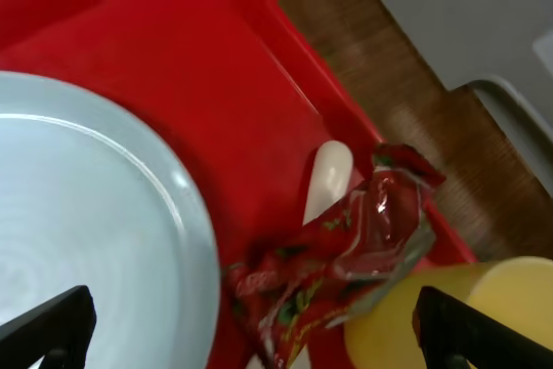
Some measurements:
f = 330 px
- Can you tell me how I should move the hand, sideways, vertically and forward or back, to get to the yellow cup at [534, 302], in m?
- 0.110 m to the right / 0.027 m down / 0.026 m forward
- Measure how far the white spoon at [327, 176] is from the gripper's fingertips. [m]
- 0.103 m
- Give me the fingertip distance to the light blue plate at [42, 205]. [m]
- 0.118 m
